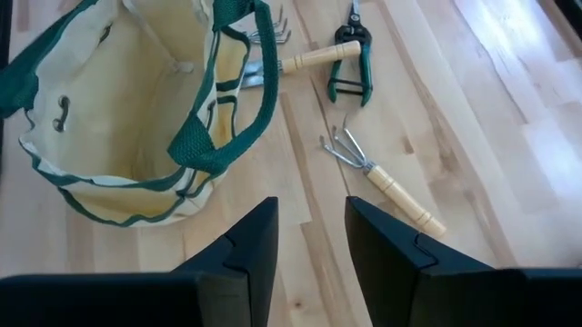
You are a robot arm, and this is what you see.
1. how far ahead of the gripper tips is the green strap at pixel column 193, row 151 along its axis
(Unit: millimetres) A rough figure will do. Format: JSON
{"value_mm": 62}
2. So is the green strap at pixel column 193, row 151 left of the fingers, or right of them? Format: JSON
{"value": "left"}
